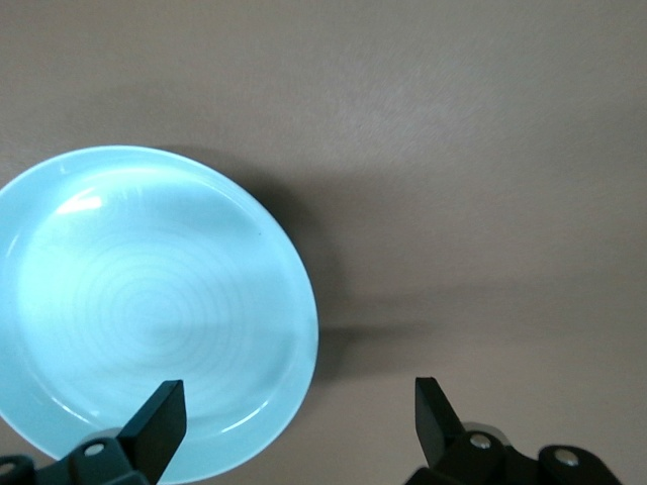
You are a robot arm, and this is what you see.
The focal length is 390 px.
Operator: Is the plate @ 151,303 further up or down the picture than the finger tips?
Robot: The plate @ 151,303 is further up in the picture.
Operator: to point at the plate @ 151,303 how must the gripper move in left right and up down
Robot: For a straight-on approach to the plate @ 151,303, shift the end effector 0.087 meters to the left and 0.020 meters up.
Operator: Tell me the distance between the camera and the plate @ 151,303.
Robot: From where the picture was taken, the plate @ 151,303 is about 0.218 meters away.
